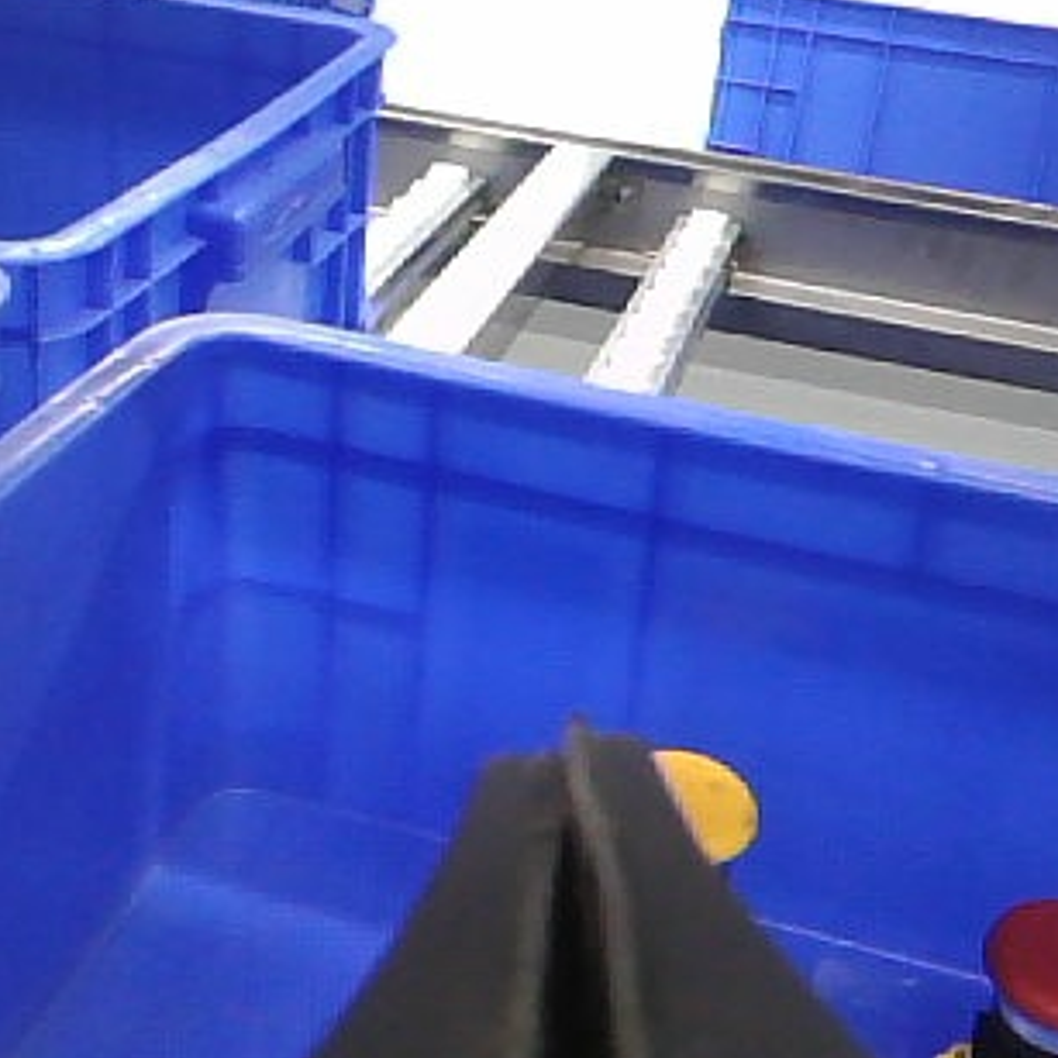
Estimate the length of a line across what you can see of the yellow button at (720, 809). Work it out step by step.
Physical span ≈ 2.8 cm
Edge pixels: (690, 754), (743, 850)
Span in the image = √((743 - 690)² + (850 - 754)²) = 110 px
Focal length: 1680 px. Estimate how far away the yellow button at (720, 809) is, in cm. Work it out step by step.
Distance = focal length · physical span / span in the image = 1680 · 2.8 / 110 = 42.8 cm
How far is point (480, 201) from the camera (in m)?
1.013
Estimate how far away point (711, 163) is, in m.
0.988
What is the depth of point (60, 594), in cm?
40.5
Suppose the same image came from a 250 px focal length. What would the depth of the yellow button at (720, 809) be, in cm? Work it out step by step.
Distance = focal length · physical span / span in the image = 250 · 2.8 / 110 = 6.4 cm
